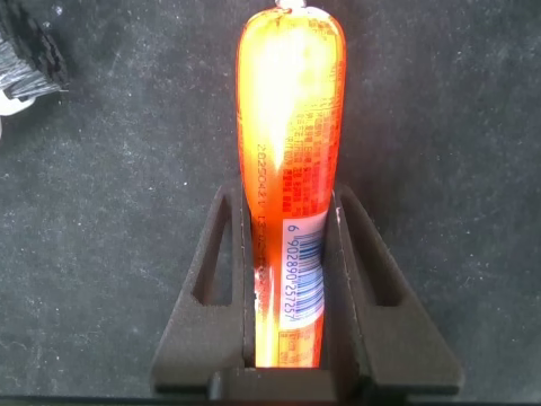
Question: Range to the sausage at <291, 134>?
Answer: 0.095 m

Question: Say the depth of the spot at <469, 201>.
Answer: 0.126 m

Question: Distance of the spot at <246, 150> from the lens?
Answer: 0.102 m

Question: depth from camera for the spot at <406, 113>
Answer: 0.111 m

